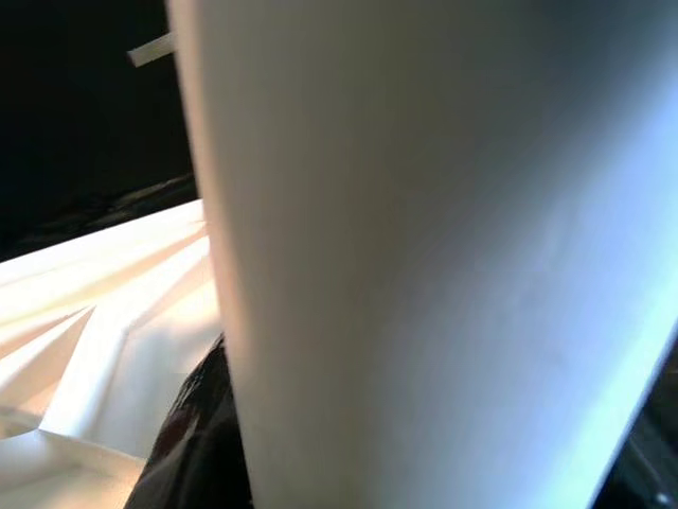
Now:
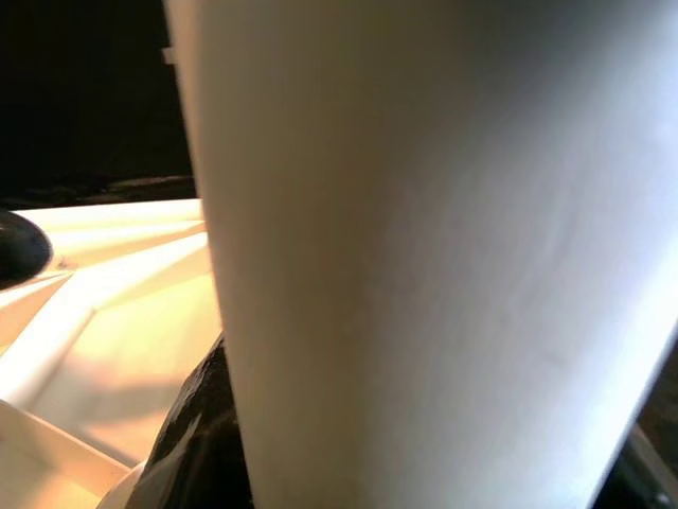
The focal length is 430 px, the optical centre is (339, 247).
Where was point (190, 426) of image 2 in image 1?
on the gripper
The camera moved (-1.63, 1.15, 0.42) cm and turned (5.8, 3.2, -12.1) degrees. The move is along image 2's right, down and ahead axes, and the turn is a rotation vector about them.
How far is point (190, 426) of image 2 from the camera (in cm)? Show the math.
Match in image 1: it moves with the camera, so can't triangulate
Depth ≈ 6.2 cm
